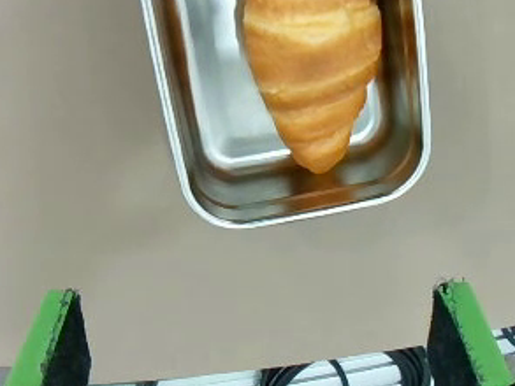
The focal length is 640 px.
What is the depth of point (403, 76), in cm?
32.8
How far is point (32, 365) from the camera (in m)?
0.10
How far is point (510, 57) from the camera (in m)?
0.36
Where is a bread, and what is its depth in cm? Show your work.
Position in the image: (310, 16)
Edge pixels: (243, 34), (380, 34)
Size in the image = 380 − 243 = 137 px
Actual size ≈ 6.7 cm
Distance = focal length × actual size ÷ size in the image = 640 × 6.7 ÷ 137 = 31.3 cm
